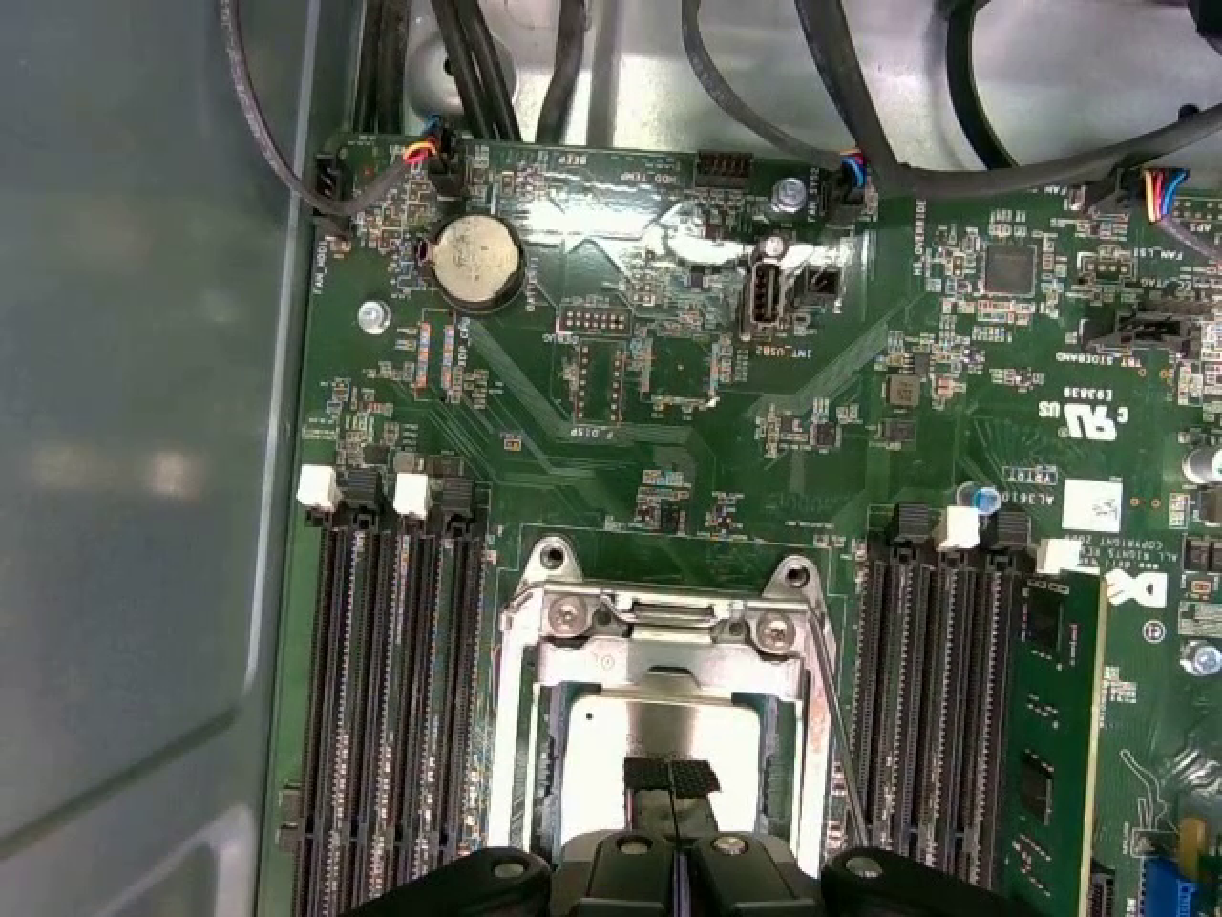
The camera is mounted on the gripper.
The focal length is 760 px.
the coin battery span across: 2.3 cm
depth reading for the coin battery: 17.1 cm
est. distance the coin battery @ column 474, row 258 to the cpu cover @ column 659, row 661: 9.9 cm
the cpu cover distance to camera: 16.7 cm
